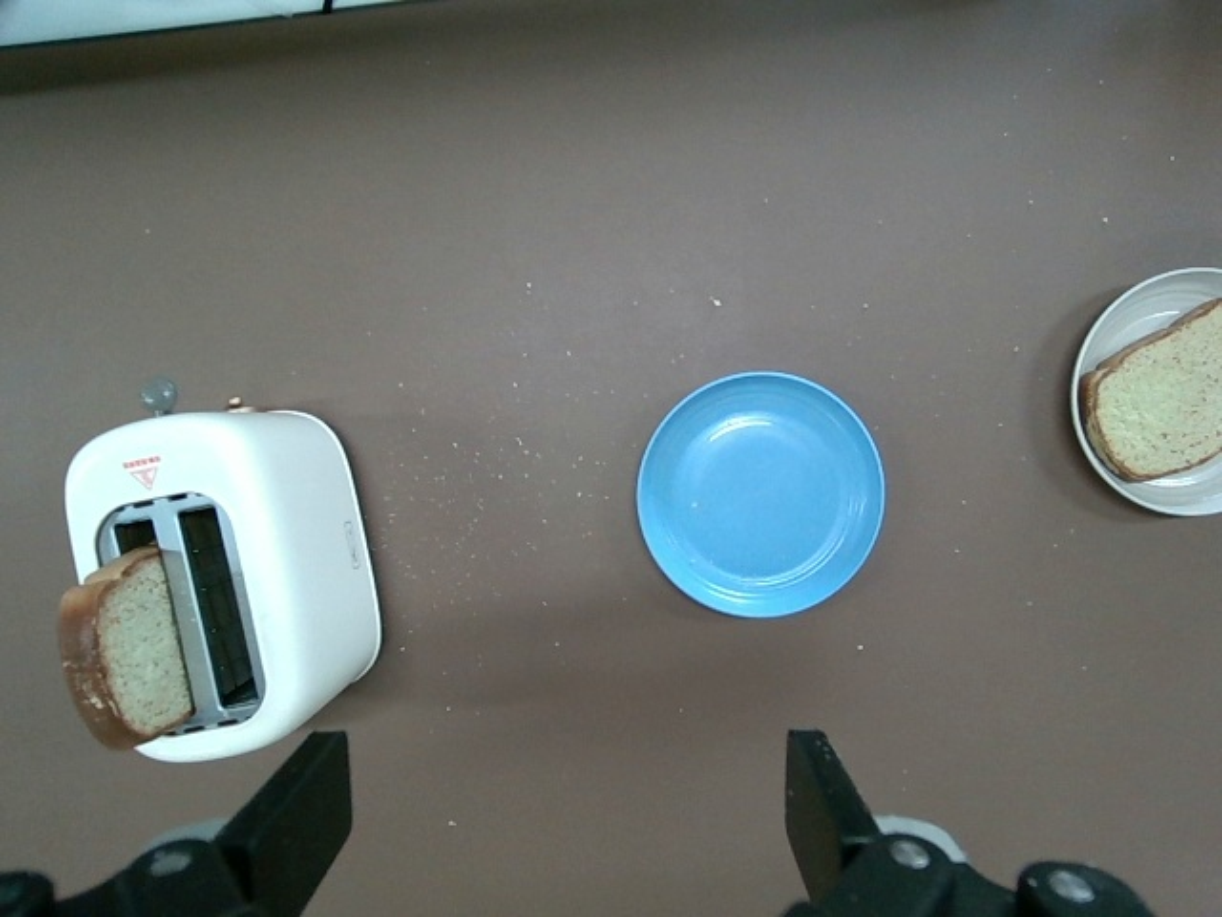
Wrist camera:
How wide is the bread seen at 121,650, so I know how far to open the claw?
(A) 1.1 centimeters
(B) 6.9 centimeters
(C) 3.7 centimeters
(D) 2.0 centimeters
B
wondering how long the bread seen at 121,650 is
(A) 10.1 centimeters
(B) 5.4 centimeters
A
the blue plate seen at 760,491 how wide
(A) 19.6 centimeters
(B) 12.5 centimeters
A
